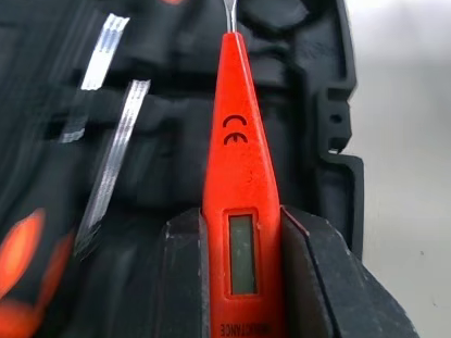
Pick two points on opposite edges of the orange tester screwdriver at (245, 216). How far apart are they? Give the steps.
Actual size ≈ 1.5 cm
Opposite edges: (203, 218), (279, 216)
Apparent size = √((279 − 203)² + (218 − 216)²) = 76 px
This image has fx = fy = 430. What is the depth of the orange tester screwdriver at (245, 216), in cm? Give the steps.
Distance = focal length × actual size / apparent size = 430 × 1.5 / 76 = 8.5 cm
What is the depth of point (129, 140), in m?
0.177
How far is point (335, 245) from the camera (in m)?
0.074
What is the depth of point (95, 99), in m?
0.186
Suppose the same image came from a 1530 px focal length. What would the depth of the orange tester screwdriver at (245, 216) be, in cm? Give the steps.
Distance = focal length × actual size / apparent size = 1530 × 1.5 / 76 = 30.2 cm
